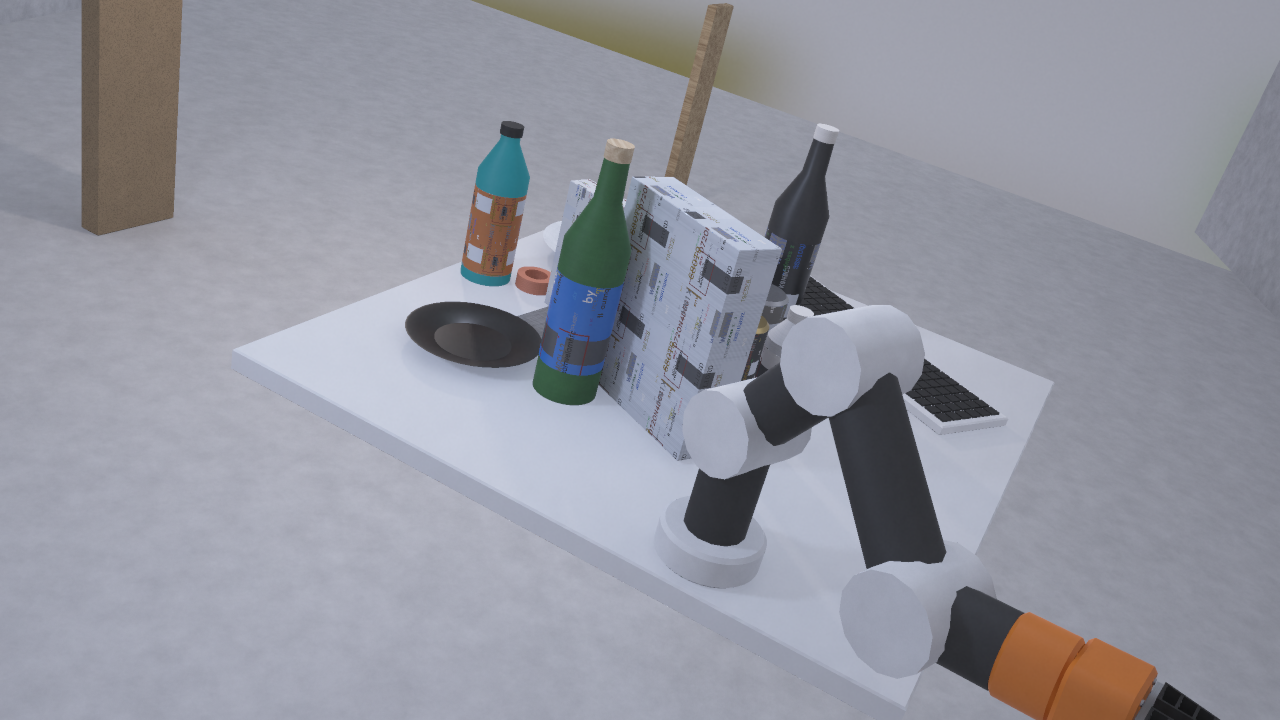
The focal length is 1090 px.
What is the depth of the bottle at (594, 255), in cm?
123.6
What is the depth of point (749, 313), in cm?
113.3
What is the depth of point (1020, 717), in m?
2.002
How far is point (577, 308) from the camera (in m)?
1.192
